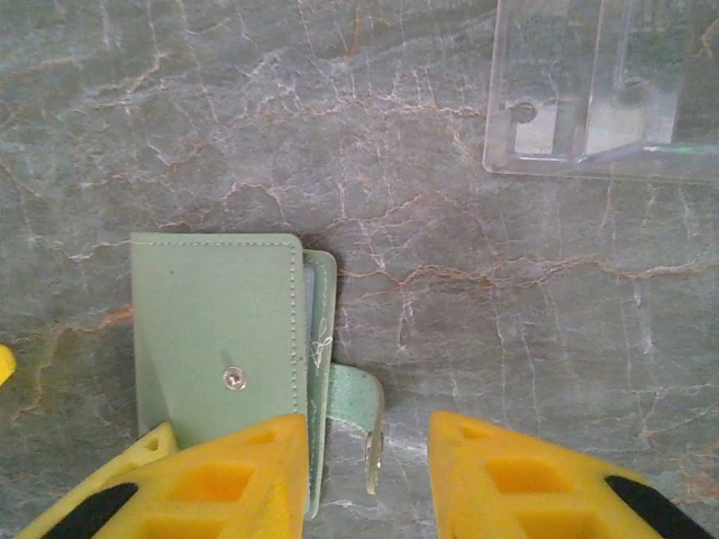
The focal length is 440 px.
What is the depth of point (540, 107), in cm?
13.9
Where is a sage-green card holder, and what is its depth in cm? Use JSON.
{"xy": [233, 345], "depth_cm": 15.5}
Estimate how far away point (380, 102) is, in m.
0.151
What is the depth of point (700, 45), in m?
0.127
